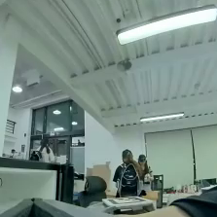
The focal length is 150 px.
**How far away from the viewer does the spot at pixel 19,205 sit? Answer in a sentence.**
Relative to the camera, the spot at pixel 19,205 sits at a depth of 0.07 metres.

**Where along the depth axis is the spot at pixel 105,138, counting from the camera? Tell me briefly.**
The spot at pixel 105,138 sits 5.35 metres from the camera.

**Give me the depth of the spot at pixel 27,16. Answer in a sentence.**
The photo places the spot at pixel 27,16 at a depth of 1.54 metres.

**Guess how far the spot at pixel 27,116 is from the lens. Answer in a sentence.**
In this image, the depth of the spot at pixel 27,116 is roughly 4.42 metres.

